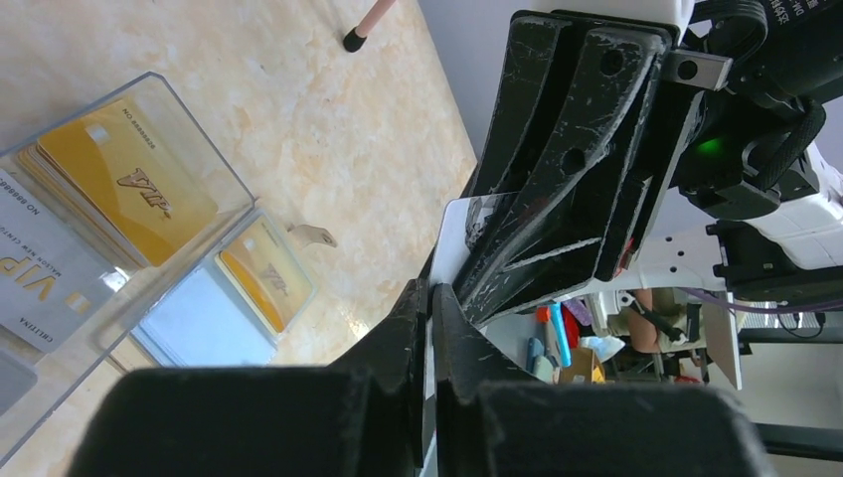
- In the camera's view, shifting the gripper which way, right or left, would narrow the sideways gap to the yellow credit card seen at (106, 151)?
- Left.
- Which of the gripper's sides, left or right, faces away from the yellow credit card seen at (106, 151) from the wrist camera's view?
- Right.
